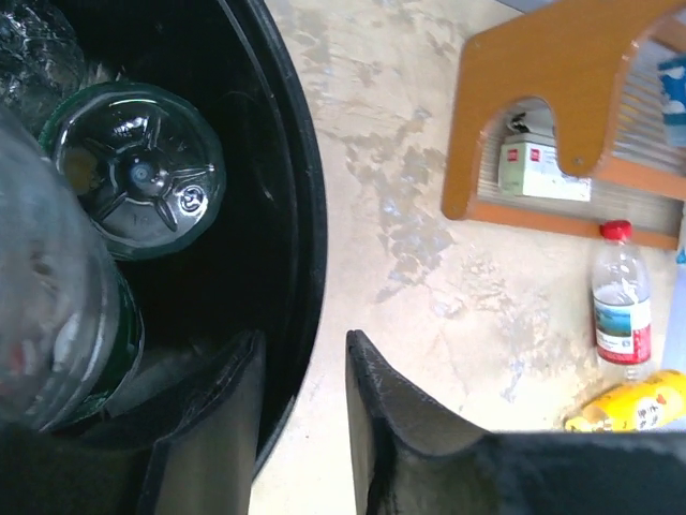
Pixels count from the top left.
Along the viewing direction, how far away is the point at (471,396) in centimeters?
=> 56
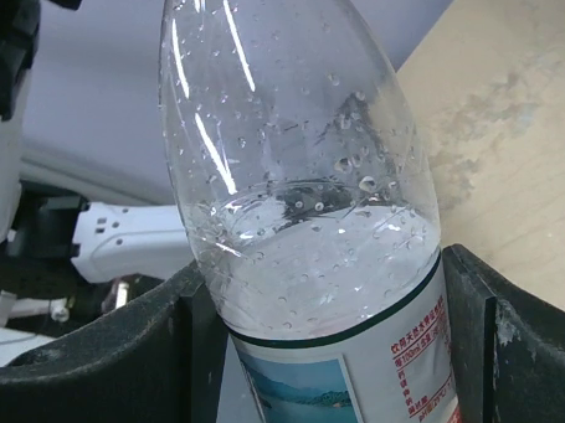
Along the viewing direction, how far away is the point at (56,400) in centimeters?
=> 6
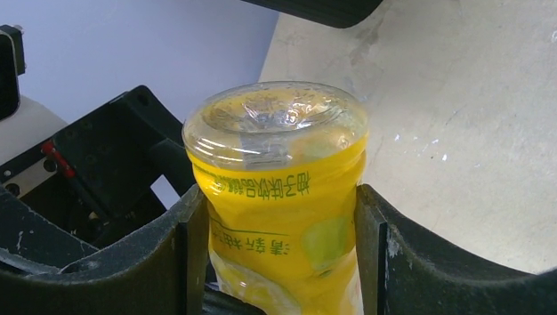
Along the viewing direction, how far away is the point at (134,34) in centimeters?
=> 69
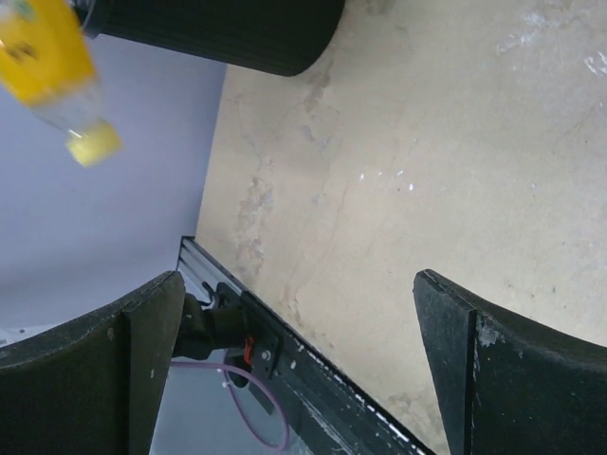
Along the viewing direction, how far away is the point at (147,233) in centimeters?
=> 80
